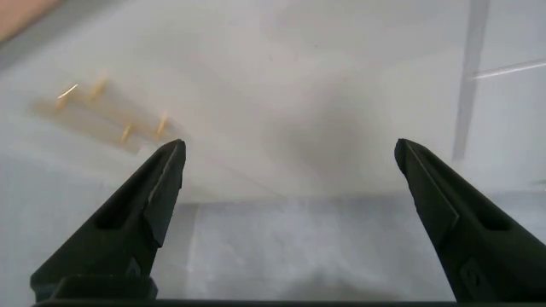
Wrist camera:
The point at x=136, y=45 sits 24.1 centimetres from the camera.
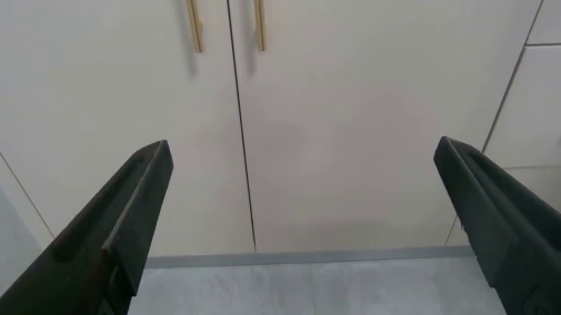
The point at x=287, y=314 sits 74.2 centimetres from the camera.
